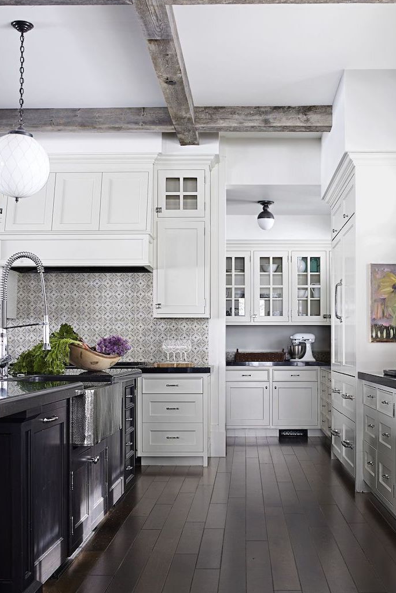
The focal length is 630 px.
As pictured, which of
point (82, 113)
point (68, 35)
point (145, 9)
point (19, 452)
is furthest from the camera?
point (82, 113)

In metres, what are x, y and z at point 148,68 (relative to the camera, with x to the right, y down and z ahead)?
(-0.36, -1.65, 4.60)

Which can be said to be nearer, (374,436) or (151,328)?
(374,436)

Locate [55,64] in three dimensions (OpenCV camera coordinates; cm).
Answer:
(-102, -166, 455)

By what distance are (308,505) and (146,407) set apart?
182cm

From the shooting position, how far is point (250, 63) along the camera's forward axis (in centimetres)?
454

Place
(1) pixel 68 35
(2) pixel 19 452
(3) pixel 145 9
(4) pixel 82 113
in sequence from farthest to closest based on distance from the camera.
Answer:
(4) pixel 82 113 > (1) pixel 68 35 > (3) pixel 145 9 > (2) pixel 19 452

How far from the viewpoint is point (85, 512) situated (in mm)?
3184

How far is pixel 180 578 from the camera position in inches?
110

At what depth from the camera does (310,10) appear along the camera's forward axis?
375 cm

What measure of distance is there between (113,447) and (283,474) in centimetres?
170

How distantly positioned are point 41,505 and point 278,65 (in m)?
3.44

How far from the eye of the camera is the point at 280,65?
4.56 m

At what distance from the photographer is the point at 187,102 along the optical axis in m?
4.78

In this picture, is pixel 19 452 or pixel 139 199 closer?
pixel 19 452

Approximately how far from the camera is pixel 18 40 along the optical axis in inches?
164

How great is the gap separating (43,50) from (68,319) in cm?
258

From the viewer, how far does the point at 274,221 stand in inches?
301

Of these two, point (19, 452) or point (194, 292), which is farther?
point (194, 292)

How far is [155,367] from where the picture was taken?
544cm

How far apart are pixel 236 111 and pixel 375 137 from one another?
4.38 feet

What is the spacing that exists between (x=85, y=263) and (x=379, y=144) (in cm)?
267

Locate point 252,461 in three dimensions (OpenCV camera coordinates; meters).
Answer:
(0.48, 1.44, 5.57)
